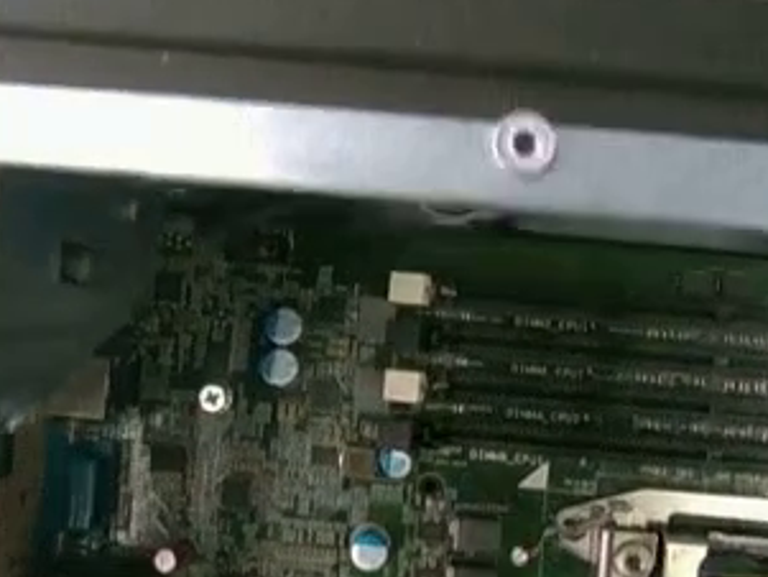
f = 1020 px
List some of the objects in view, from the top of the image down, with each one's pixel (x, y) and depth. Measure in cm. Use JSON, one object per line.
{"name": "silver metal screw", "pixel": [524, 144], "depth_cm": 7.9}
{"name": "blue silver capacitor", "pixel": [284, 325], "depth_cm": 21.9}
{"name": "blue silver capacitor", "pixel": [279, 368], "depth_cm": 21.8}
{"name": "blue silver capacitor", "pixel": [396, 463], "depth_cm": 21.6}
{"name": "blue silver capacitor", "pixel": [368, 545], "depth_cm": 21.5}

